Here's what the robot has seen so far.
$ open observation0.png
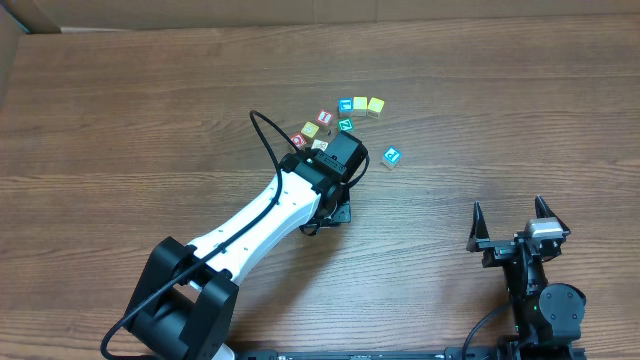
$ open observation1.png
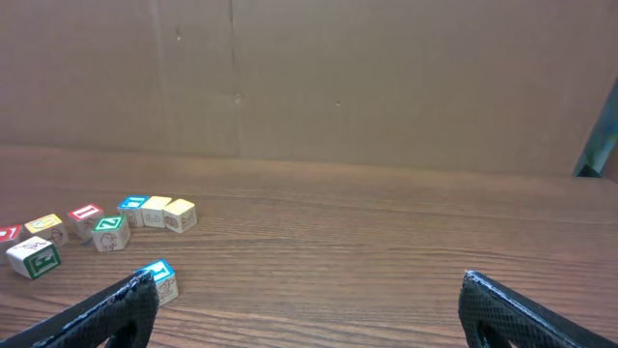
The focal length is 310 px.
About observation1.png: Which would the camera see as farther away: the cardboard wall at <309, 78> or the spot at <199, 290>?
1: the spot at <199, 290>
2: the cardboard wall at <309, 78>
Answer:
2
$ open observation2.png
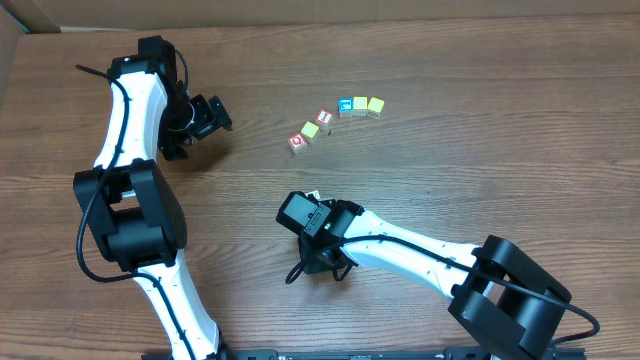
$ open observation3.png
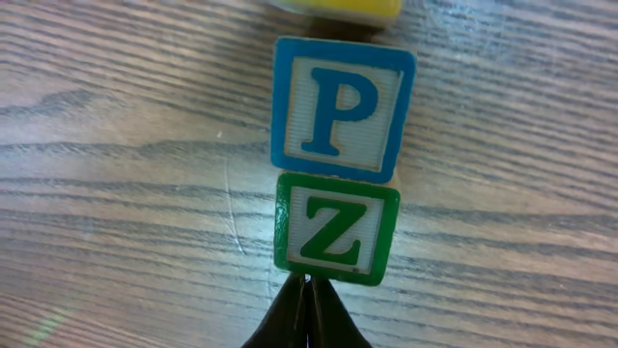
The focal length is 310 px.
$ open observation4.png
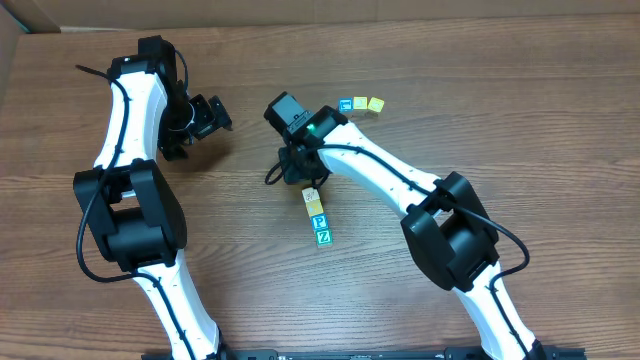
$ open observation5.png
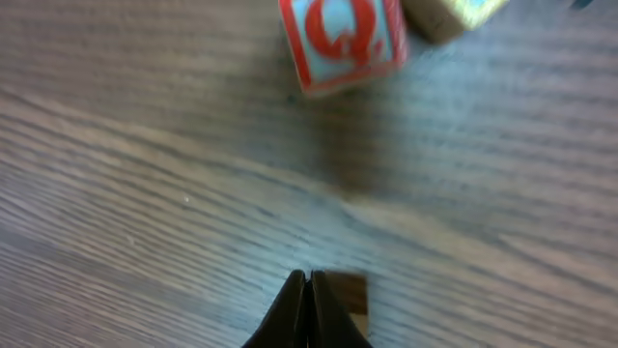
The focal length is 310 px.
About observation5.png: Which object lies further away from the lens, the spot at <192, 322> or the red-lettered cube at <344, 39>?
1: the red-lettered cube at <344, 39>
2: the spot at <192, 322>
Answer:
2
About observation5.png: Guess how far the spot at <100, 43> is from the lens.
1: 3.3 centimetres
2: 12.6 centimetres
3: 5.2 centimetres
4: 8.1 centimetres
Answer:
2
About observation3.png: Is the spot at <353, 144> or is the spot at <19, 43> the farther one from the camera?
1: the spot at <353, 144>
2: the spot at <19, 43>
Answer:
2
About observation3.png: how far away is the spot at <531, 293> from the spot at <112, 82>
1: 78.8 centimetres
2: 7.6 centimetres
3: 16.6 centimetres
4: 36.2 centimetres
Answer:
3
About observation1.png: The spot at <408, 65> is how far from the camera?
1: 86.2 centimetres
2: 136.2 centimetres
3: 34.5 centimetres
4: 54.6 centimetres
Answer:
4
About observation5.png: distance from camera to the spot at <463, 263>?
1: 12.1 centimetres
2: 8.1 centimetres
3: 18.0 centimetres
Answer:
1
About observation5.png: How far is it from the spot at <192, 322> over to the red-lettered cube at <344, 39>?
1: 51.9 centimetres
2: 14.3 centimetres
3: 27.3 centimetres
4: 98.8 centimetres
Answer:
2
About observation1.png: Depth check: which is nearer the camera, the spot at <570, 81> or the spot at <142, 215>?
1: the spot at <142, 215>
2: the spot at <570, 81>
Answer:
1
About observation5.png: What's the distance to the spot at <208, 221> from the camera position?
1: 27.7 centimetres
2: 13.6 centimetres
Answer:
2
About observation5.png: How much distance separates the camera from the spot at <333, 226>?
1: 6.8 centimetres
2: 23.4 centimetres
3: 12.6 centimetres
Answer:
3
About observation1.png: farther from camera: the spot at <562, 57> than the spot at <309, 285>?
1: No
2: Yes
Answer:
2
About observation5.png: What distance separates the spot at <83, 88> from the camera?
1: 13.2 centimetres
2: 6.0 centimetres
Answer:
1
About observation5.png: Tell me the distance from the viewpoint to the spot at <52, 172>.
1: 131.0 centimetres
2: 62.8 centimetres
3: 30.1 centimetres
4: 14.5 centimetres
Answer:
4
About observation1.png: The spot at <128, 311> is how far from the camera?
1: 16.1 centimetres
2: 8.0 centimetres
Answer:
2
